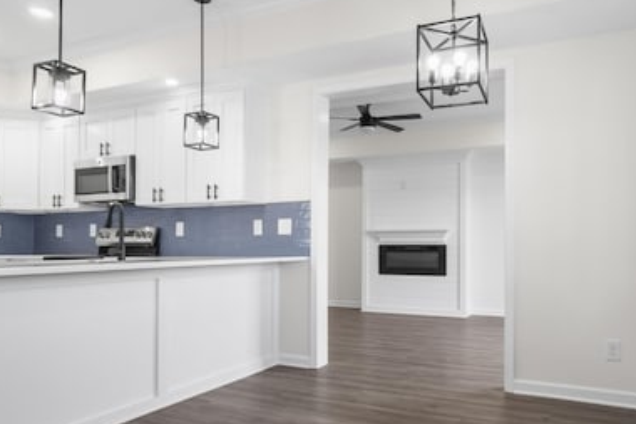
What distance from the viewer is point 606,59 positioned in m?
3.25

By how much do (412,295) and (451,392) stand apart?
13.8ft

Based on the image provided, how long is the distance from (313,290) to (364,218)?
153 inches

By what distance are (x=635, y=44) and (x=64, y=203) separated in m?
5.01

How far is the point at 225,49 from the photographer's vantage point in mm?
4087

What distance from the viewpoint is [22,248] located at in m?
5.93

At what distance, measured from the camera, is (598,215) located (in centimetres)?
323

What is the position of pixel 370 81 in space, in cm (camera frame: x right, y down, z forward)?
(41, -99, 407)

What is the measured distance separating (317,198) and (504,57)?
1.76 meters

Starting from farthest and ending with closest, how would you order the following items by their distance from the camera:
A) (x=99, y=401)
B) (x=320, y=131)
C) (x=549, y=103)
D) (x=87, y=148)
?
(x=87, y=148)
(x=320, y=131)
(x=549, y=103)
(x=99, y=401)

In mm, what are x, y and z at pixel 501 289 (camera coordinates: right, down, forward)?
(2569, 1079, 7254)

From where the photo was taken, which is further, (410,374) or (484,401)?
(410,374)

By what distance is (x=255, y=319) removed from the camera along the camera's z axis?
13.7ft

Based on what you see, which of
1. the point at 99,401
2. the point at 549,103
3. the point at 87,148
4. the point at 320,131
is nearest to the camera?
the point at 99,401

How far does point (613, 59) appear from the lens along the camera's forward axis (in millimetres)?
3230

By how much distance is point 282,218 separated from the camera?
4471 millimetres

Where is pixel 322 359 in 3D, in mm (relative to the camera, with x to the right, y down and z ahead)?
(42, 1202, 4309)

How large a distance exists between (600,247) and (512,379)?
103 centimetres

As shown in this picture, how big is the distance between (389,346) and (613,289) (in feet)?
7.94

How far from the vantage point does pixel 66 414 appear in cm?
267

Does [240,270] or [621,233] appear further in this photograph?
[240,270]

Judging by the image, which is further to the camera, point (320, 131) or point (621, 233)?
point (320, 131)

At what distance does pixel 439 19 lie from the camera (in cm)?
329
